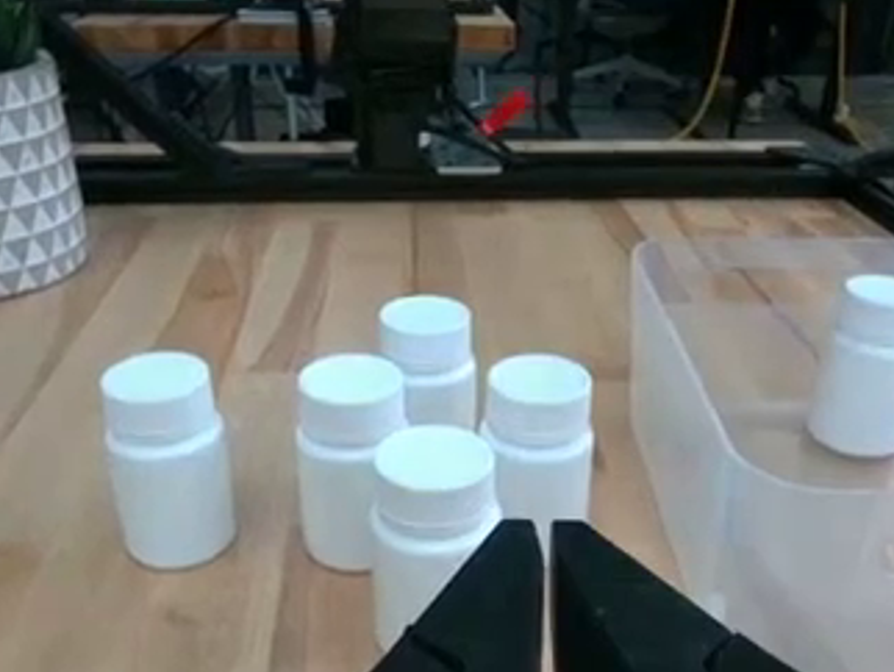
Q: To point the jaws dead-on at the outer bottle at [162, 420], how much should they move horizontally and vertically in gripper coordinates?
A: left by 115 millimetres; down by 51 millimetres
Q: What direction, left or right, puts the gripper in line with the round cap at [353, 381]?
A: left
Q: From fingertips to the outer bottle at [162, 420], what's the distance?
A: 222 millimetres
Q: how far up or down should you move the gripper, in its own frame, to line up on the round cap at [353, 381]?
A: down by 41 millimetres
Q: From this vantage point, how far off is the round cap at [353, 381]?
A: 305 millimetres
